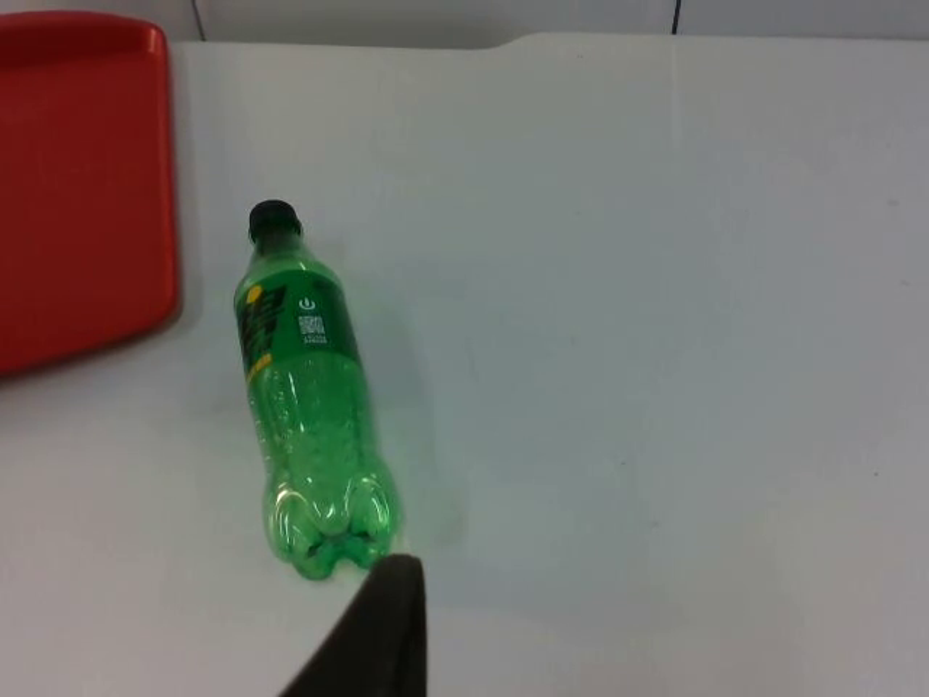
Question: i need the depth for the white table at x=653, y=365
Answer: 50.6 centimetres.

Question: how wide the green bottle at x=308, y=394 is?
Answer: 5.9 centimetres.

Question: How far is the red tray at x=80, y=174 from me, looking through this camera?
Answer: 62.4 centimetres.

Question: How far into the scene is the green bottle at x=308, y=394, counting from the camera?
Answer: 42.6 centimetres.

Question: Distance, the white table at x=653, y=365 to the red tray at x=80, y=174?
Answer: 41.6 centimetres.

